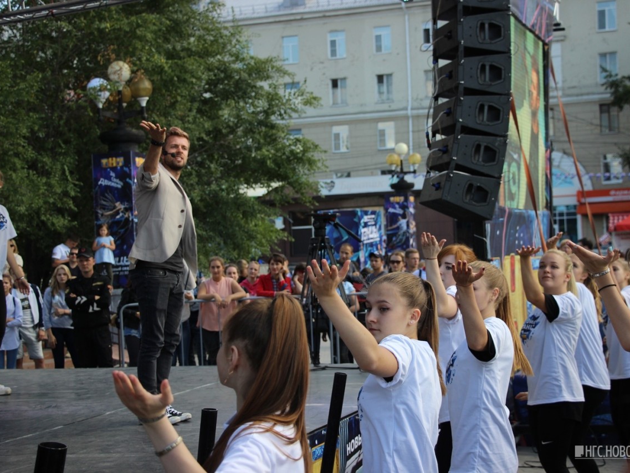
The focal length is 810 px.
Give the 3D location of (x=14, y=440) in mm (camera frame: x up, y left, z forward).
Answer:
(-1143, 1687, 4533)

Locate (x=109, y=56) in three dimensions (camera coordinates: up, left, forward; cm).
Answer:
(427, 486, 1920)

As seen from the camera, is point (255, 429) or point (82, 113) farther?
point (82, 113)

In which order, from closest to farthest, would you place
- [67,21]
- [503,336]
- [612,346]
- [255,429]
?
[255,429] → [503,336] → [612,346] → [67,21]

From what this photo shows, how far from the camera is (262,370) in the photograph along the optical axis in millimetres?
2251

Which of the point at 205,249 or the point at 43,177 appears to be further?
the point at 205,249

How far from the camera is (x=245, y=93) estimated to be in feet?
76.3

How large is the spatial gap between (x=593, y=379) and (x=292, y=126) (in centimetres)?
4059

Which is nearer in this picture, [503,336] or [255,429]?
[255,429]

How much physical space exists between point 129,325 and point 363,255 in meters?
13.1

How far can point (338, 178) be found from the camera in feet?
133

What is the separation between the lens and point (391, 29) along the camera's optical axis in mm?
44203

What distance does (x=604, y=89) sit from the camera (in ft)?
141

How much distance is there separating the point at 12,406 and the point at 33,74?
1228 cm

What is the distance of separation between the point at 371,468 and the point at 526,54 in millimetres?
8119

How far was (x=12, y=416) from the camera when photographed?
530 cm

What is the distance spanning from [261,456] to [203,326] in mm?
8444

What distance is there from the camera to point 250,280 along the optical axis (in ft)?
39.2

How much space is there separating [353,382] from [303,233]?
35465mm

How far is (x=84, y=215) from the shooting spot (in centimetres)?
1986

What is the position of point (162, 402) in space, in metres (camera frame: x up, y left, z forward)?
(-0.38, 0.35, 1.88)

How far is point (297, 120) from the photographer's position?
46.2 meters

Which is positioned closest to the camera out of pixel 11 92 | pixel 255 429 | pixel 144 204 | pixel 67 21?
pixel 255 429
